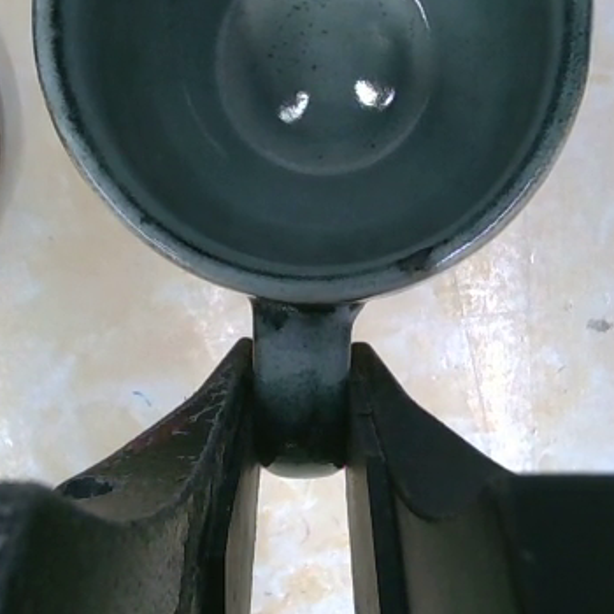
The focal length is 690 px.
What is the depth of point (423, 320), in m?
0.204
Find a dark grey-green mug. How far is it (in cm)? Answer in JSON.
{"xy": [314, 37], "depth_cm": 13.3}
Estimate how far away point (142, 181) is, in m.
0.117
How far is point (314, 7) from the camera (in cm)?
13.2
